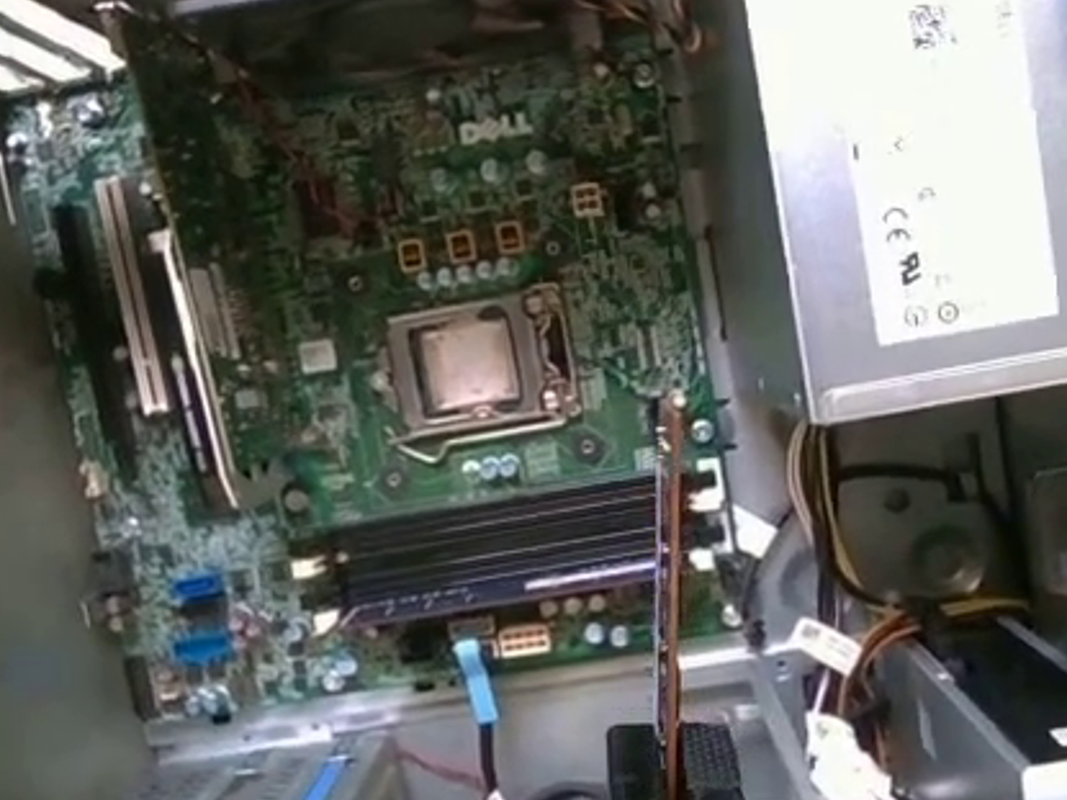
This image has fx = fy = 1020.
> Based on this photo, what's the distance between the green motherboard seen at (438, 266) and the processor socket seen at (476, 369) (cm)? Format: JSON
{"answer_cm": 4.1}
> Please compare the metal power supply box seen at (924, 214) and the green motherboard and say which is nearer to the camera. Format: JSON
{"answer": "metal power supply box"}
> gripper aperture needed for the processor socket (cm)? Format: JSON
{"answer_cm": 6.6}
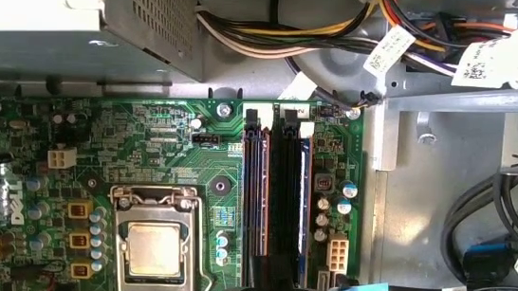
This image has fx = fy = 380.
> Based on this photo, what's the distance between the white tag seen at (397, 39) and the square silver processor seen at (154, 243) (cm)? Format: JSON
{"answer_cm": 16.8}
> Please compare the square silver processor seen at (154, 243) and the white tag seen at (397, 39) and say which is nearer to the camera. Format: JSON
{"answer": "white tag"}
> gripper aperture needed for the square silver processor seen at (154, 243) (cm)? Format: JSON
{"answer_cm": 3.1}
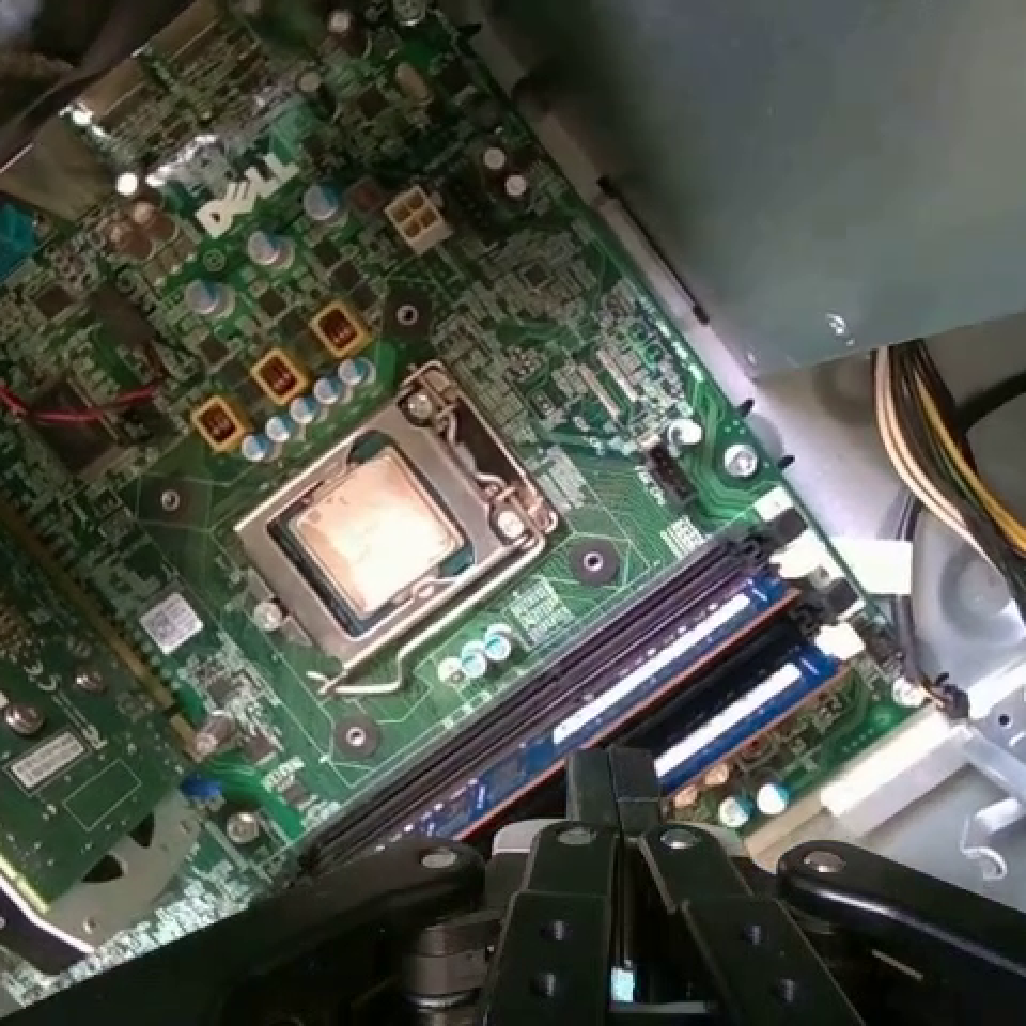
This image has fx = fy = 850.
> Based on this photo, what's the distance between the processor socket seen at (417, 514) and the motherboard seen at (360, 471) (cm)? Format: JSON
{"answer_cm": 1.7}
